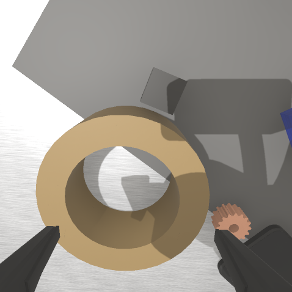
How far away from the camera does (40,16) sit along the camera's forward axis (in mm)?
162

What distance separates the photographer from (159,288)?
0.23 metres

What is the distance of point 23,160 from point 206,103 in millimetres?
160

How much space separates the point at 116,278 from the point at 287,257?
163 mm

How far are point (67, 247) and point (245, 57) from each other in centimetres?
18.9

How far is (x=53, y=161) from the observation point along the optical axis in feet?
0.47

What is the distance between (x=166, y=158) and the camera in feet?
0.47

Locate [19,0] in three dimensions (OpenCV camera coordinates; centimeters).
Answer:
(-9.0, -10.4, 16.1)

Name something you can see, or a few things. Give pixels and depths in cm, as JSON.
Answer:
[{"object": "gear", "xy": [230, 217], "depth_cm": 19.2}, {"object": "phone", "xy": [286, 260], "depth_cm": 21.4}, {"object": "cube", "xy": [163, 91], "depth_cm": 15.5}]

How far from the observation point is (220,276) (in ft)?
0.76

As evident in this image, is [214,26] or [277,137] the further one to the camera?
[277,137]

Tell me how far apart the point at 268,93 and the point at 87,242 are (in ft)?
0.57

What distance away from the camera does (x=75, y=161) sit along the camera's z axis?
143mm

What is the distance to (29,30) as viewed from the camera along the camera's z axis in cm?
16.6

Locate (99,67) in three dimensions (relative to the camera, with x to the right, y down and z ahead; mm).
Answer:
(-35, -60, 173)

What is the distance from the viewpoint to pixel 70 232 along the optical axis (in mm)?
158
